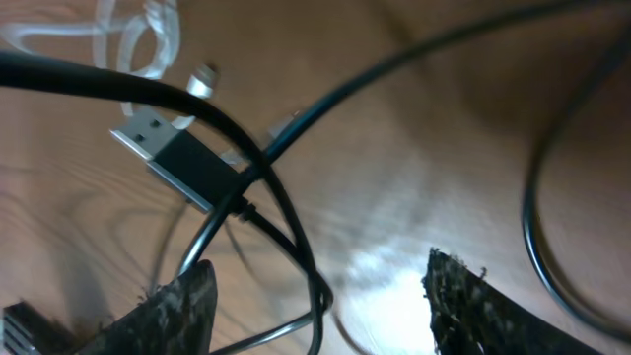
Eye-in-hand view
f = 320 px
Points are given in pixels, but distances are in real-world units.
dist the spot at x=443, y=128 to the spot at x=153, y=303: 14.8 cm.
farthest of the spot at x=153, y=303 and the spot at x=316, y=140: The spot at x=316, y=140.
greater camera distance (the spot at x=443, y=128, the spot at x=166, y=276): The spot at x=166, y=276.
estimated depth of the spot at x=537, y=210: 14.5 cm.
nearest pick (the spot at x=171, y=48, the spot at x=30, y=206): The spot at x=171, y=48.
